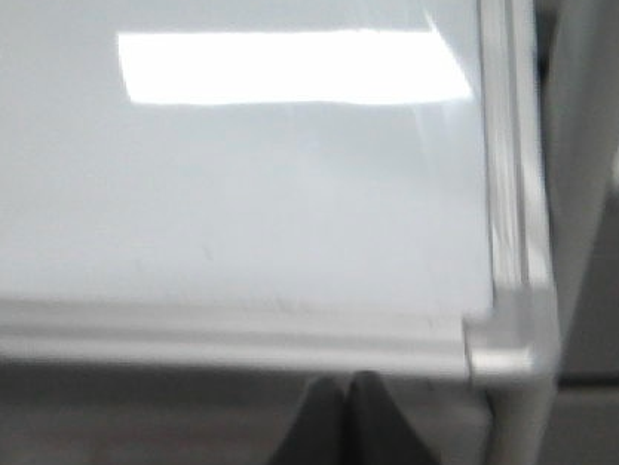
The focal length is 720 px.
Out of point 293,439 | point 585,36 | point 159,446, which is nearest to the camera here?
point 293,439

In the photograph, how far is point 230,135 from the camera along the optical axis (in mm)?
252

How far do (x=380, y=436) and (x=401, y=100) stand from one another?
18.3 cm

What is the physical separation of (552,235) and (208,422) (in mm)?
160

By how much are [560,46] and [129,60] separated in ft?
0.48

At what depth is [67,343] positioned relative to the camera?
0.752ft

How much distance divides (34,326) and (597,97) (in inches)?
7.57

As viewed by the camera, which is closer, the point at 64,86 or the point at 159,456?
the point at 64,86

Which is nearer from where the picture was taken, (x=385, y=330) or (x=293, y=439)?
(x=293, y=439)

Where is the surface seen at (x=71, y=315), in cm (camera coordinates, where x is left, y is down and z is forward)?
(7.4, 2.6, 23.3)

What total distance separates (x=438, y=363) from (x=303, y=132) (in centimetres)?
9.1

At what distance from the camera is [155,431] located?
31.4 cm

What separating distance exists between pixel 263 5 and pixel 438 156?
8.3cm

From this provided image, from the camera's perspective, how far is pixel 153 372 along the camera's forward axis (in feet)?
0.77

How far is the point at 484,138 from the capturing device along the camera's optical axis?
257mm

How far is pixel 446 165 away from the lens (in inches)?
10.00

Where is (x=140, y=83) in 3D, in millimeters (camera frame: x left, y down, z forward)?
(58, -51, 254)

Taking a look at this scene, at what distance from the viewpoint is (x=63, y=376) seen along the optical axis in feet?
0.91

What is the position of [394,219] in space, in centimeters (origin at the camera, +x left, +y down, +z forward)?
(-2.9, -0.5, 24.8)

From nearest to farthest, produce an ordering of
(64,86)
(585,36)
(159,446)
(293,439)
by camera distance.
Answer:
(293,439), (585,36), (64,86), (159,446)

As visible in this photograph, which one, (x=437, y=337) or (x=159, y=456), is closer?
(x=437, y=337)

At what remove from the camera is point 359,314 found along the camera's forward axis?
240mm

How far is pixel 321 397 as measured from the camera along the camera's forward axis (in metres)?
0.10
